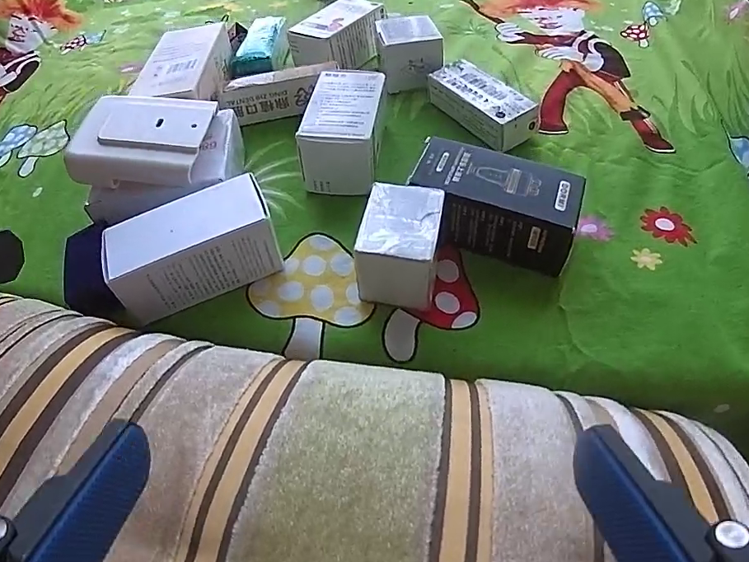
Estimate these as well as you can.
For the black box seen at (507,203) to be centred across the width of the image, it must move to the left.
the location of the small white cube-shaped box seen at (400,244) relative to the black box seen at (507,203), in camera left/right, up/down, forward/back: 0.051 m left, 0.020 m down and 0.014 m back
